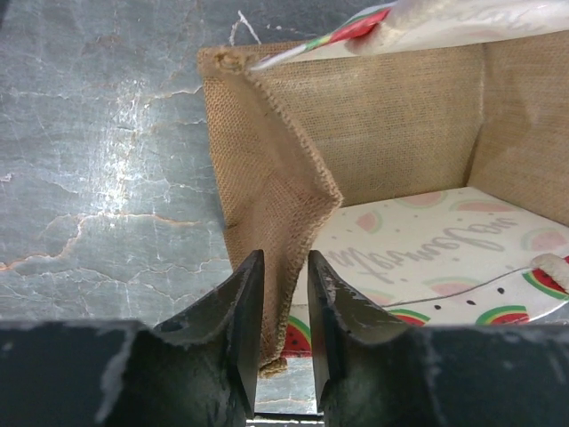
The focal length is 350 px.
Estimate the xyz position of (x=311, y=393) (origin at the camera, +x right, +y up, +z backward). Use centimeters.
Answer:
(2.2, -18.3, -34.9)

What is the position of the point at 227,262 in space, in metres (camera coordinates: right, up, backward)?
(-0.051, -0.040, -0.281)

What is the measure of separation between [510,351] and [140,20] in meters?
0.252

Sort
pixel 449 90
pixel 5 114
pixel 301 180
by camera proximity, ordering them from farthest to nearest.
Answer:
pixel 449 90 → pixel 5 114 → pixel 301 180

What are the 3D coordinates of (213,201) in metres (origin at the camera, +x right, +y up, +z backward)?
(-0.057, 0.009, -0.262)

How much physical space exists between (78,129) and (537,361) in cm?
26.1

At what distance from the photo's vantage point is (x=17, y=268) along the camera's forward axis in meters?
0.244

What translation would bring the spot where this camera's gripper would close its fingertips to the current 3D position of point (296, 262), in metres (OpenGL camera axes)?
(0.005, 0.001, 0.020)

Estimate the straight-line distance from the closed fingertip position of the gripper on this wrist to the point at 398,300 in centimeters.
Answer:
7.5

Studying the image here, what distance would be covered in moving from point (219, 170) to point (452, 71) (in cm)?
19.6

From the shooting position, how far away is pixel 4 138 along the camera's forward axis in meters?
0.217

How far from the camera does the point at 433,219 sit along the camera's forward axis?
0.830ft

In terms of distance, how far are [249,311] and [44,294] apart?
0.231 m

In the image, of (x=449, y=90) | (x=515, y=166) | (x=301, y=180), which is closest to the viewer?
(x=301, y=180)

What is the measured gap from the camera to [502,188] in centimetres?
26.1

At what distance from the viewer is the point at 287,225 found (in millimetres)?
141

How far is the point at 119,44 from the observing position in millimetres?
215

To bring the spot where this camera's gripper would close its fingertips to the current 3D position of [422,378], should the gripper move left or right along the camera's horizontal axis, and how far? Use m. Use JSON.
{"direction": "right", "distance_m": 0.016}

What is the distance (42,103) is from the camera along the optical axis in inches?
8.50

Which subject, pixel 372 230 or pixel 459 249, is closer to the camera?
pixel 459 249

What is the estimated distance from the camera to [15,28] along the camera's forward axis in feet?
0.660

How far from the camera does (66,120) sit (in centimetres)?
22.2

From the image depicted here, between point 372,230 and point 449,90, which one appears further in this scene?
point 449,90

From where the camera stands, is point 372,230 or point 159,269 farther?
point 159,269

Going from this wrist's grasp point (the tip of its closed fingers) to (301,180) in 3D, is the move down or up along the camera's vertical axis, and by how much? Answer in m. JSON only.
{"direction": "up", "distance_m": 0.032}

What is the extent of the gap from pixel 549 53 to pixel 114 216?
306mm

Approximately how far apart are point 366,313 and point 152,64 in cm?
21.4
